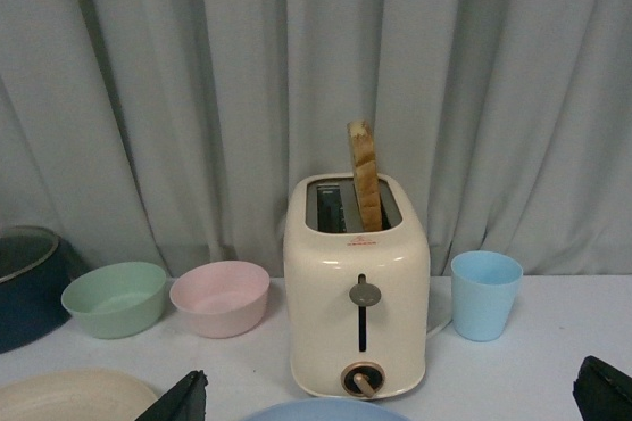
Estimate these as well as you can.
Input: Measuring how far the cream toaster is from the light blue cup, with the tape's end hooked on the light blue cup, which way does the tape run across the photo: left or right?
1: right 2: left
Output: 2
Input: Sweeping your eyes left to right across the picture, which one do you see second, the light blue cup or the cream toaster?
1: the cream toaster 2: the light blue cup
Output: 2
